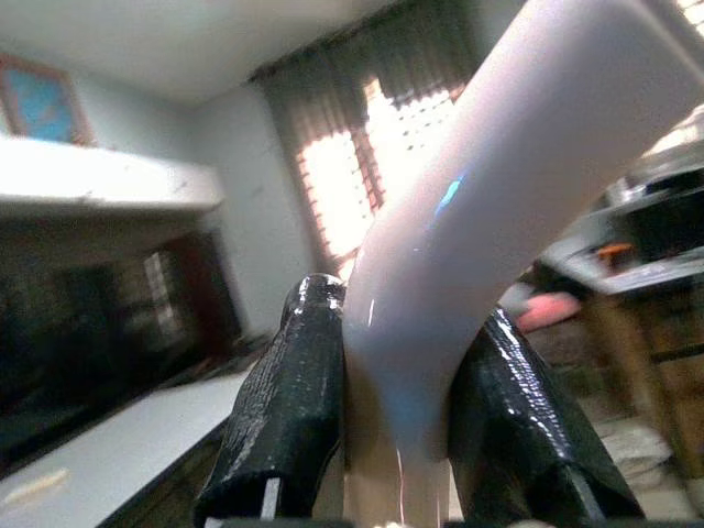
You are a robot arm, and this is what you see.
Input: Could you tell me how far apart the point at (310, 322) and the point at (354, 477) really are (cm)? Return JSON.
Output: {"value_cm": 2.8}
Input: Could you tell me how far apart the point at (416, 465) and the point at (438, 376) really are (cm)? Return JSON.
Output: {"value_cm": 1.8}
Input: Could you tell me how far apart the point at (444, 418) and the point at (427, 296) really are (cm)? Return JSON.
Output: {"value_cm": 2.2}
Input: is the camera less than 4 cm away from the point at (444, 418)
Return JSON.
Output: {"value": false}
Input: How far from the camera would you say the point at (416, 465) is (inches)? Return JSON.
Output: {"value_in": 2.9}
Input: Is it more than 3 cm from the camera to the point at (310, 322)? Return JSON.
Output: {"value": true}
